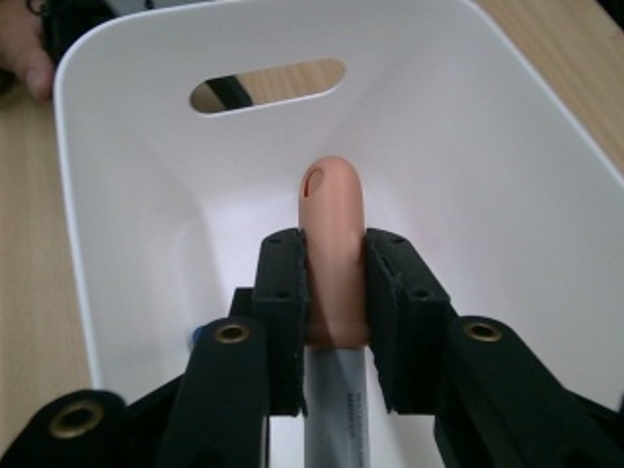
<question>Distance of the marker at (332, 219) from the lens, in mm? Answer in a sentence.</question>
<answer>The distance between the lens and the marker at (332, 219) is 100 mm.</answer>
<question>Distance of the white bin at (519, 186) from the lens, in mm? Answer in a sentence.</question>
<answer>The distance between the lens and the white bin at (519, 186) is 196 mm.</answer>
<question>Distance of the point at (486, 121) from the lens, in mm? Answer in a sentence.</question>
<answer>The distance between the lens and the point at (486, 121) is 203 mm.</answer>
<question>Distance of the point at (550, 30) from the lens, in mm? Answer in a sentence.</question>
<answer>The distance between the lens and the point at (550, 30) is 434 mm.</answer>
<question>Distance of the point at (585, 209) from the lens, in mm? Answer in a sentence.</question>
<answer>The distance between the lens and the point at (585, 209) is 169 mm.</answer>
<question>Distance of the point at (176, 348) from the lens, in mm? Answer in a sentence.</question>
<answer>The distance between the lens and the point at (176, 348) is 231 mm.</answer>
